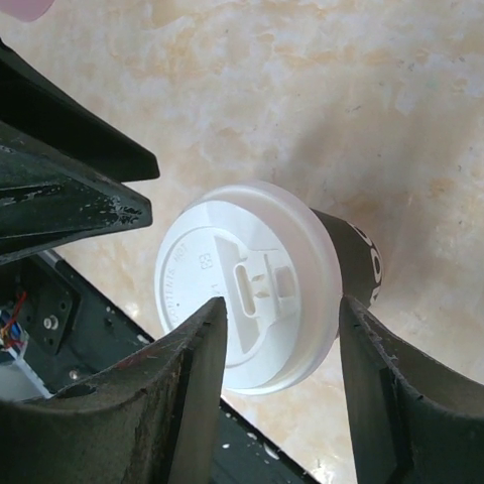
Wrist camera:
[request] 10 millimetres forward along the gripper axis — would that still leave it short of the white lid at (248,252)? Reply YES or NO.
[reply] YES.
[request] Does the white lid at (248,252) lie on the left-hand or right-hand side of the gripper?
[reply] Left, that's it.
